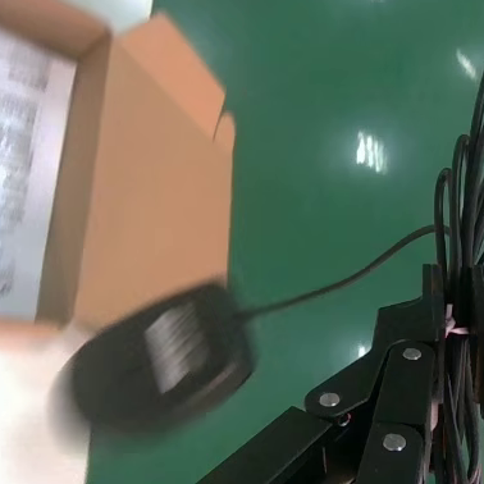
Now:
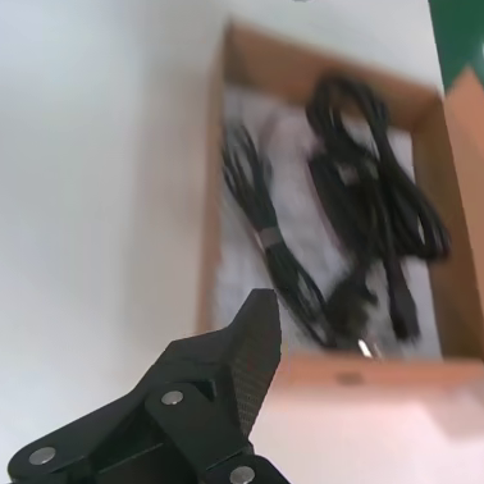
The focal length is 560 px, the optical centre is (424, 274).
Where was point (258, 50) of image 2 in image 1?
out of view
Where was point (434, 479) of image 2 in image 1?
out of view
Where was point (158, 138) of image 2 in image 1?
out of view
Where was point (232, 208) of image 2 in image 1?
out of view
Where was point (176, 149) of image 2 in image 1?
out of view
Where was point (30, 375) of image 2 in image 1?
out of view
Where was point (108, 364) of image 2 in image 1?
out of view
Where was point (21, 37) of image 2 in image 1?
out of view
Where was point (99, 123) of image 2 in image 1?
out of view
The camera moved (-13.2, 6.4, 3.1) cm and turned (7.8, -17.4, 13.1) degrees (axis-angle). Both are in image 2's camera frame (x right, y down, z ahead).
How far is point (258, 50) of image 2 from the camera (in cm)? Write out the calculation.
In image 1: out of view, so can't triangulate
Estimated depth: about 37.0 cm
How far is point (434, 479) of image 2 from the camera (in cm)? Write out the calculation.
In image 1: out of view, so can't triangulate
Estimated depth: about 34.8 cm
